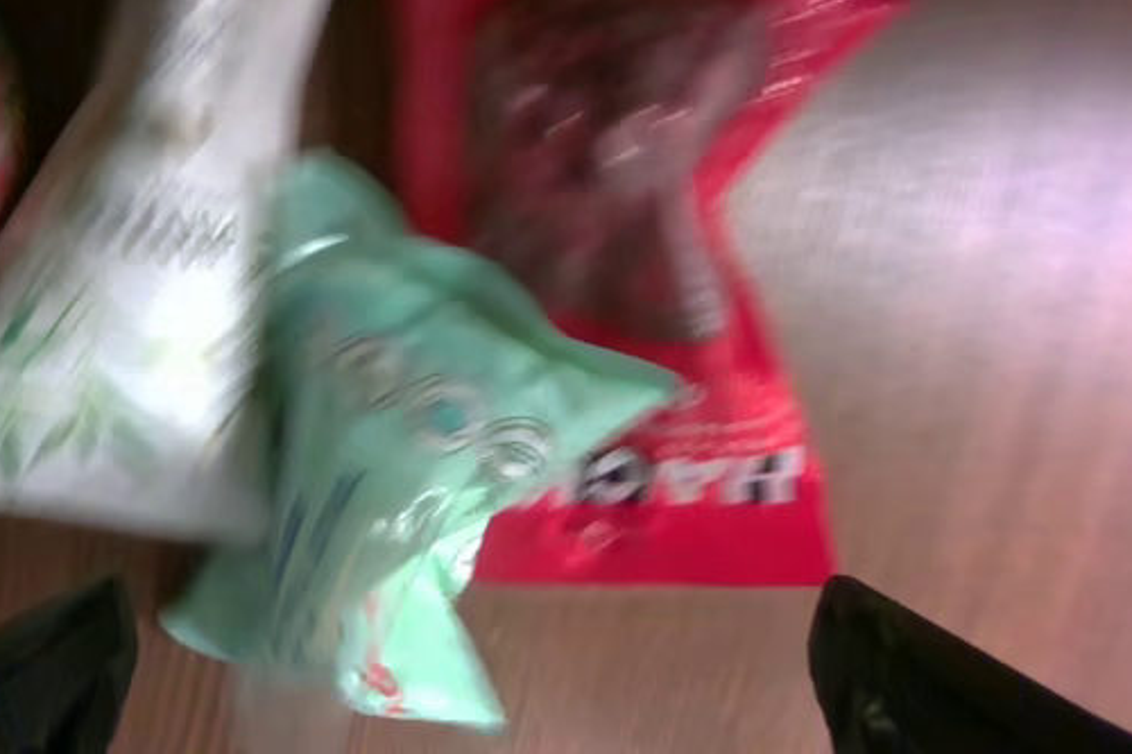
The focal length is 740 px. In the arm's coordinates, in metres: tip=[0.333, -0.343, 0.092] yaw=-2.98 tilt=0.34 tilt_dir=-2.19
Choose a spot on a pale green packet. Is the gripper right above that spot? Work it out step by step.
Pale green packet: pixel (447, 401)
Where the gripper would land: (412, 487)
Error right in the image ~ 0.008 m
Error up in the image ~ 0.015 m
Image right, in the arm's axes = (cos(yaw), sin(yaw)) = (cos(-2.98), sin(-2.98)) = (-0.987, -0.161)
Image up, in the arm's axes = (-sin(yaw), cos(yaw)) = (0.161, -0.987)
Move = error right * image right + error up * image up = 0.008 * (-0.987, -0.161) + 0.015 * (0.161, -0.987) = (-0.005, -0.016) m
Target = tip + move = (0.333, -0.343) + (-0.005, -0.016) = (0.328, -0.359) m
Length of the move = sqrt((-0.005)**2 + (-0.016)**2) = 0.017 m
Lined up (within 0.02 m)? 0.017 < 0.02, so yes
